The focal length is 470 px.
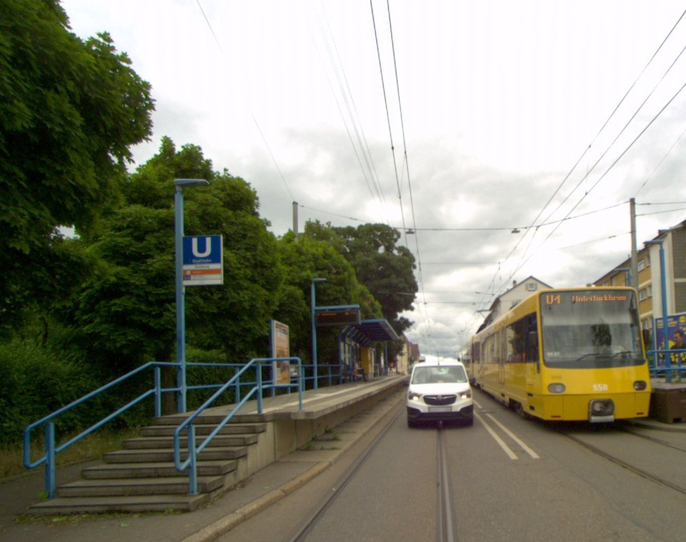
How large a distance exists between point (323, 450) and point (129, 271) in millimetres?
5598

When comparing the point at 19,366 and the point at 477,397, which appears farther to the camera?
the point at 477,397

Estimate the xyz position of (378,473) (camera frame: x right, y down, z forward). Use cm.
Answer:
(58, 328, 734)

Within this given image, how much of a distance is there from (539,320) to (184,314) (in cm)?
787

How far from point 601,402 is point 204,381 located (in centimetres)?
1177

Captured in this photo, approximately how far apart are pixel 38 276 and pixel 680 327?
55.2ft

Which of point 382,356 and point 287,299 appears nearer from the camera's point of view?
point 287,299

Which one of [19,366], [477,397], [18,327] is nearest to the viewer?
[18,327]

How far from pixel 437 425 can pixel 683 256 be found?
99.1ft

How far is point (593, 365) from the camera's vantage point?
9.44 metres

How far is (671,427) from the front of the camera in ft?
29.5

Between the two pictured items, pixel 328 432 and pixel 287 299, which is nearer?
pixel 328 432

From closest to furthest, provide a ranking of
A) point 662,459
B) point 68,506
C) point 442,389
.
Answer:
point 68,506
point 662,459
point 442,389

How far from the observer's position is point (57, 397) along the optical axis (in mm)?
10263

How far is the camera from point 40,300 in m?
7.98

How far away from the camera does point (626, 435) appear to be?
9.25 meters

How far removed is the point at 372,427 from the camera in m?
12.8

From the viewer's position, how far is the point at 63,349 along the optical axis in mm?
12327

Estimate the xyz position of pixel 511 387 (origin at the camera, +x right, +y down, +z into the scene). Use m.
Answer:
(4.98, 3.32, 12.97)

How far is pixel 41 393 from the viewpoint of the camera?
10.1 metres

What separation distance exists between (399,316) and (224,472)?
4220 centimetres

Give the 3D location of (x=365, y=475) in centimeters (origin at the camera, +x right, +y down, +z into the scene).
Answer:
(36, 328, 727)

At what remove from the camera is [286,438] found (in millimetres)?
8444
